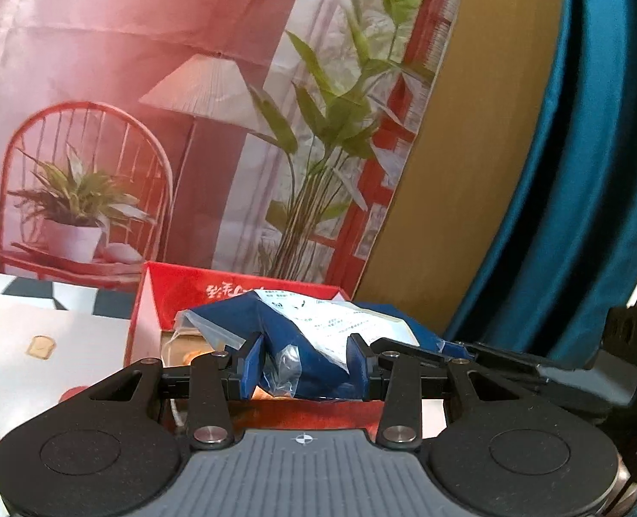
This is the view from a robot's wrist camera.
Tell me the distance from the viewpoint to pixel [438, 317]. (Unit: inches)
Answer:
approximately 31.9 inches
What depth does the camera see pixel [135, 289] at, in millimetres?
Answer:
approximately 615 millimetres
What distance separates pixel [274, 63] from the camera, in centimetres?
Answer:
approximately 51.7 centimetres
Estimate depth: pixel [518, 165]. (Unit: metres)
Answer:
approximately 0.666 metres
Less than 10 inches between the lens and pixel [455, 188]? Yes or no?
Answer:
no
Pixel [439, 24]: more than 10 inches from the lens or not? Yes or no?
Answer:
yes
